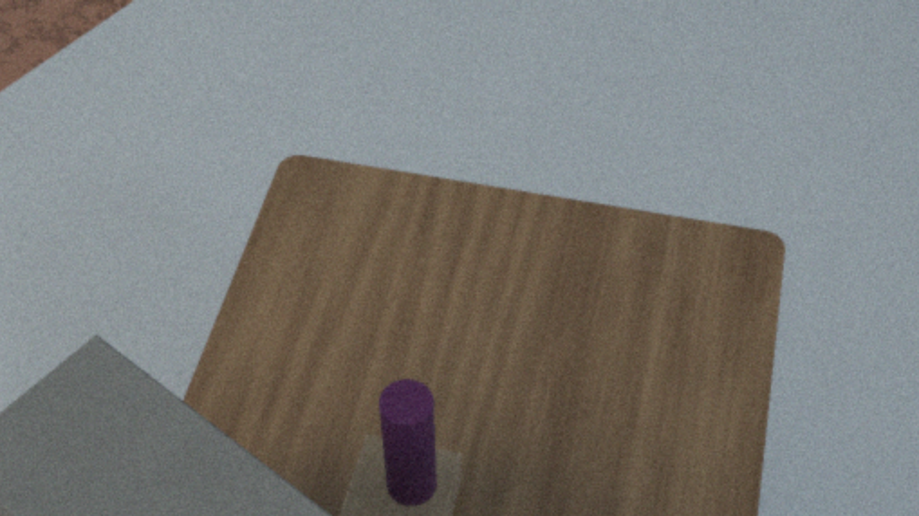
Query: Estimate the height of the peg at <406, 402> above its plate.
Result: ~56 millimeters
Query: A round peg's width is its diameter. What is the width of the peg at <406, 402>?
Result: ~19 millimeters
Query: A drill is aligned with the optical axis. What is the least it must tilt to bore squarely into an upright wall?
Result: ~51 degrees
